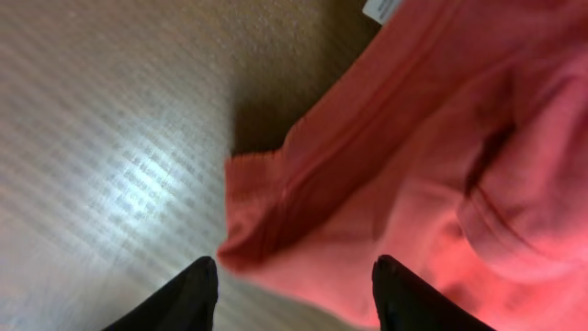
Looking at this photo, what's the depth of the white tag near x=380, y=14? A rough figure will do. Close to 12 centimetres.
left or right of the gripper, the white tag near x=380, y=14? Right.
